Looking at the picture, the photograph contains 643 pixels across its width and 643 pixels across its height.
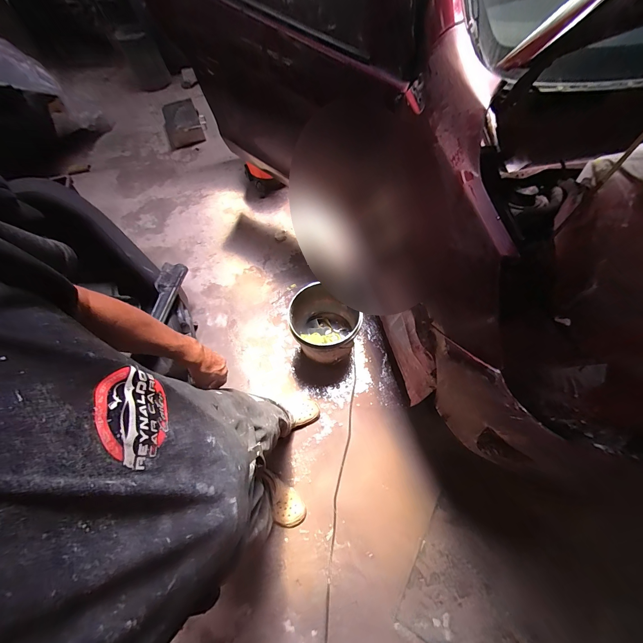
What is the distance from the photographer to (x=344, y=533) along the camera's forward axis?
1148 mm

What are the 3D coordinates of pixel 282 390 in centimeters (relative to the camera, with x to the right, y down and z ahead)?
(-18.2, 31.6, 139.6)

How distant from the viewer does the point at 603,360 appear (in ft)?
2.326

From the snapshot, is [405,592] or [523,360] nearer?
[523,360]

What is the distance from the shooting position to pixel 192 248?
1729 millimetres

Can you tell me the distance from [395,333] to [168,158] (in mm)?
2032

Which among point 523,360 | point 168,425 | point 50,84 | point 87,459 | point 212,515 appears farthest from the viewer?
point 50,84

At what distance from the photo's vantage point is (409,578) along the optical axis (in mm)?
1076

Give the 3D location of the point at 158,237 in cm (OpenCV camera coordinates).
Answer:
(-95.3, -48.8, 176.3)

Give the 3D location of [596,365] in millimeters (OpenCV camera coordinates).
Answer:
(652, 103, 716)

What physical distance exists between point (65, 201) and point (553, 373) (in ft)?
5.018

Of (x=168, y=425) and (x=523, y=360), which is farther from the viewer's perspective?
(x=523, y=360)

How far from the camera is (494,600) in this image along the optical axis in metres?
1.042

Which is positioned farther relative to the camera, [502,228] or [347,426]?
[347,426]

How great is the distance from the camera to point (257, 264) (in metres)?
1.722

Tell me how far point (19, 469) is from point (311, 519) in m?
1.226

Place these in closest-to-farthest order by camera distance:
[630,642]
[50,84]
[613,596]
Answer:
[630,642], [613,596], [50,84]

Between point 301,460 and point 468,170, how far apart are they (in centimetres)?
116.6

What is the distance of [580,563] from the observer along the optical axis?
1029 mm

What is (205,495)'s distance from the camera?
30.0cm

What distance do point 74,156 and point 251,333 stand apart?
1.599 metres

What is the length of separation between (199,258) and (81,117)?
124.3 cm

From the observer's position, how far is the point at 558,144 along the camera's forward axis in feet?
2.539
